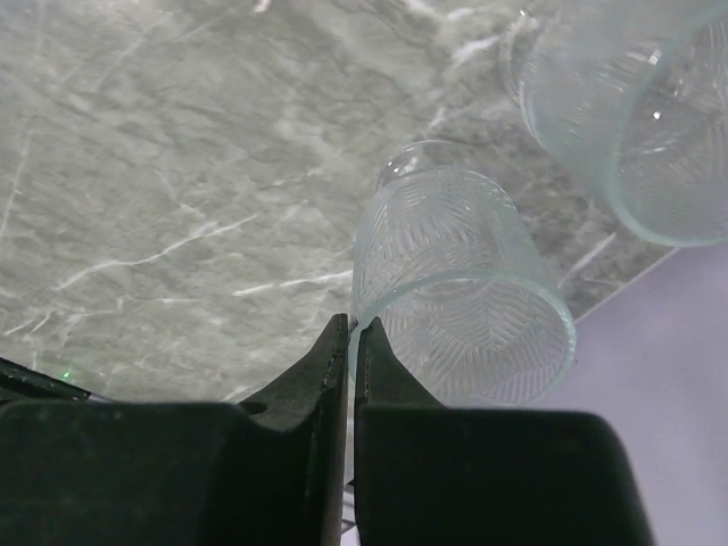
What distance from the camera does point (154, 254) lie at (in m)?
0.250

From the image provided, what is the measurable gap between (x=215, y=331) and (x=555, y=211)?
219 millimetres

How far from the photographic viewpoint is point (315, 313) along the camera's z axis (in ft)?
0.928

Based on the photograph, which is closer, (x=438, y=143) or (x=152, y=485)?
(x=152, y=485)

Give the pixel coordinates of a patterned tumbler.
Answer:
(454, 283)

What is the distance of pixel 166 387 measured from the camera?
315mm

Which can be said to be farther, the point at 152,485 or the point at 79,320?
the point at 79,320

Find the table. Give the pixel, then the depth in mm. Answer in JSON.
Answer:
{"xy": [171, 171], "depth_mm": 223}

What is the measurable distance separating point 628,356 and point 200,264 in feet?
0.929

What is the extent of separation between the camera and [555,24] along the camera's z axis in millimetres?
195

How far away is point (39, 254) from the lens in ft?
0.807

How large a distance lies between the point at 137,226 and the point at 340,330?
0.555 feet

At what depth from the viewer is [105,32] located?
0.186 meters

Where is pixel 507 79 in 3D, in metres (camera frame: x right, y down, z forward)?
(0.063, -0.089, 0.207)

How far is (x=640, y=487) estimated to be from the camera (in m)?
0.257

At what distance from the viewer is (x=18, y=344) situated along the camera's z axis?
11.16 inches

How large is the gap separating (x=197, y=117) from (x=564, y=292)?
235 mm

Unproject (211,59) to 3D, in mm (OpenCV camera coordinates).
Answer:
(-71, -92, 195)

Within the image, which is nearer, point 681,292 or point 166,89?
point 166,89
